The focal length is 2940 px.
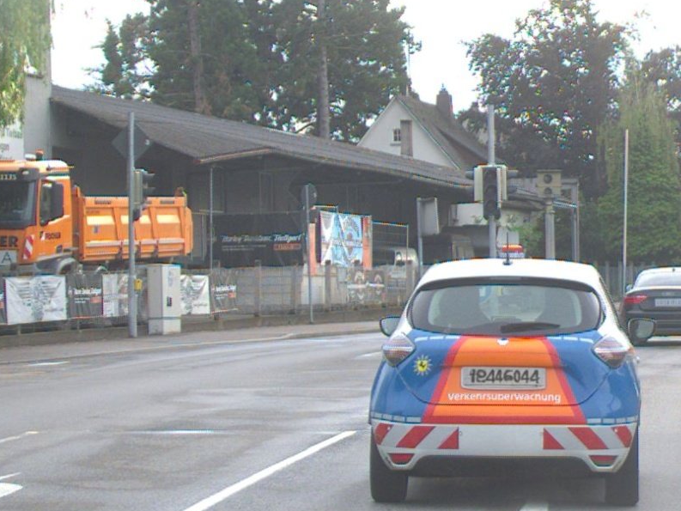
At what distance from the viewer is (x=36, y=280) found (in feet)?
167

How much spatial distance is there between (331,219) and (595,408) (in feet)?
185

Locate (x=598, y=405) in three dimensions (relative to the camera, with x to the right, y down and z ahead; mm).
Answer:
(1546, 895, 17546)

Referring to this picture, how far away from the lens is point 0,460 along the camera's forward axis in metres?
21.1

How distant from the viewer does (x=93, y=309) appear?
57208 mm

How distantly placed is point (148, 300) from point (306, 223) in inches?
697

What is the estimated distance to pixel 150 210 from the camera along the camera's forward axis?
60120 millimetres

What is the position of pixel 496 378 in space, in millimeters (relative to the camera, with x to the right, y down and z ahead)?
(935, 731, 17563)

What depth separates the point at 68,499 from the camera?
17941 millimetres

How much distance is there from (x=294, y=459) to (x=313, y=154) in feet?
185

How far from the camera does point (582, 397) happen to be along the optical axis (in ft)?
57.6

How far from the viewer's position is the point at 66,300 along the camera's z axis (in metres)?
52.1

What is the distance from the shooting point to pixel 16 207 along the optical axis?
2221 inches

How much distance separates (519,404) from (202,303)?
41.5 metres

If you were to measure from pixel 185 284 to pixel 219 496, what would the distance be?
40023mm

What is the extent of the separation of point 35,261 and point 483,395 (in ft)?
112

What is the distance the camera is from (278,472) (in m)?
20.1

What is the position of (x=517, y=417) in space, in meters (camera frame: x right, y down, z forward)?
(1.05, 0.96, 17.46)
